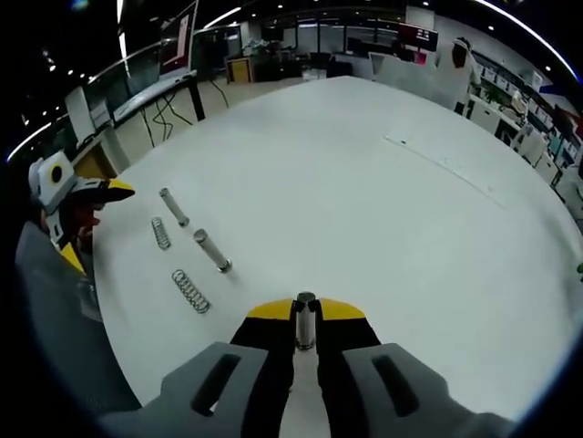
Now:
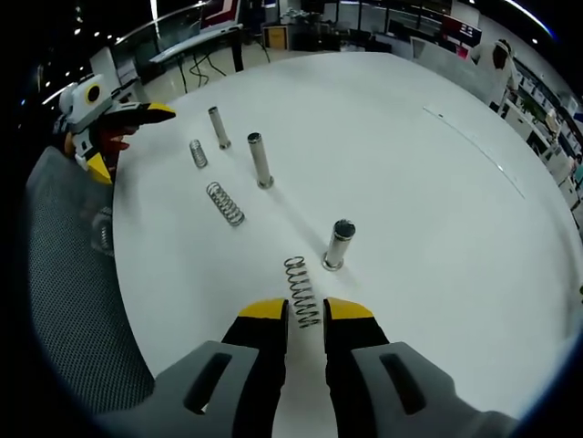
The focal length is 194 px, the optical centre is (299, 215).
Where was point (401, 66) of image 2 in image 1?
[361, 89]
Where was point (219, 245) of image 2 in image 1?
[192, 330]
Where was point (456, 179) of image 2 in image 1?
[425, 218]
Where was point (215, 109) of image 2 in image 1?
[166, 190]
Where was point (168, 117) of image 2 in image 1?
[128, 194]
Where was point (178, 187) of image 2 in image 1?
[149, 269]
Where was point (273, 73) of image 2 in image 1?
[231, 122]
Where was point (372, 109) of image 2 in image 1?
[329, 155]
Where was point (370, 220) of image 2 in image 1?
[328, 294]
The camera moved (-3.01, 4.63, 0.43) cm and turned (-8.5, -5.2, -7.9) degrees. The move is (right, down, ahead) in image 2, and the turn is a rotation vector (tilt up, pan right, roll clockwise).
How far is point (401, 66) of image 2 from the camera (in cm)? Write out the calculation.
In image 1: (361, 89)
Lens distortion: too large to triangulate
Estimated depth: about 52.5 cm
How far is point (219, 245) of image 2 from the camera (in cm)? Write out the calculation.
In image 1: (192, 330)
Lens distortion: too large to triangulate
Estimated depth: about 15.7 cm
